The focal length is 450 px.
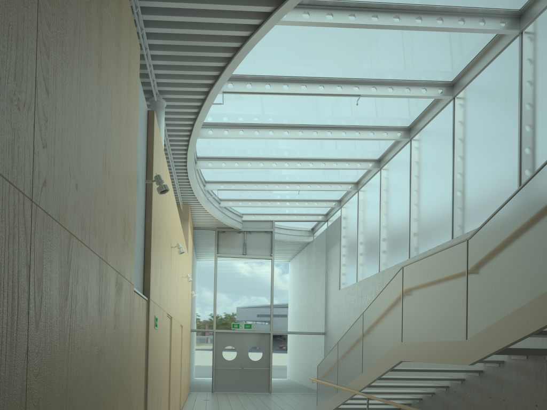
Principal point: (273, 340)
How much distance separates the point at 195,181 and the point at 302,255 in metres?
6.27

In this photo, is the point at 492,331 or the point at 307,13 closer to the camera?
the point at 492,331

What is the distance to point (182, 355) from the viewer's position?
1120 centimetres

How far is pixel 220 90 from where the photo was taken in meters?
6.66

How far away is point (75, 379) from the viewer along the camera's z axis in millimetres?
2233

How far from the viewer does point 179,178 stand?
34.9 feet

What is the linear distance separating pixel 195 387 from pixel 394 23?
12.0 metres

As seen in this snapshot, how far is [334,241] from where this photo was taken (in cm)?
1515

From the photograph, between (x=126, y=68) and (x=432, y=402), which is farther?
(x=432, y=402)

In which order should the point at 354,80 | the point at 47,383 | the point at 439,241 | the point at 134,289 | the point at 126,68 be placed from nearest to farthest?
1. the point at 47,383
2. the point at 126,68
3. the point at 134,289
4. the point at 354,80
5. the point at 439,241

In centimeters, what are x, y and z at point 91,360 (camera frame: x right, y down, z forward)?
(-102, 11, 253)

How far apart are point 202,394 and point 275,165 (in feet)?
24.5

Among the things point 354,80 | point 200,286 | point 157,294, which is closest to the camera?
point 157,294

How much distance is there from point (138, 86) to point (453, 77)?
6027 mm

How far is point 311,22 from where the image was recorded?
5.72 metres

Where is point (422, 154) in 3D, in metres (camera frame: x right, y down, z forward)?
(2.94, -3.69, 8.98)

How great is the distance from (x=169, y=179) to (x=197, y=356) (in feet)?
30.5

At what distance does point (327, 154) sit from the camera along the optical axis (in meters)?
10.7

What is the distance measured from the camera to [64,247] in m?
2.03

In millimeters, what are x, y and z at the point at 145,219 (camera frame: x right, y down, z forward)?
(-1390, -1316, 4930)

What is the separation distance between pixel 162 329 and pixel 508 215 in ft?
14.2

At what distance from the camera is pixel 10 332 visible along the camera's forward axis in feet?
4.92

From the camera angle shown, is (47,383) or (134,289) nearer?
(47,383)
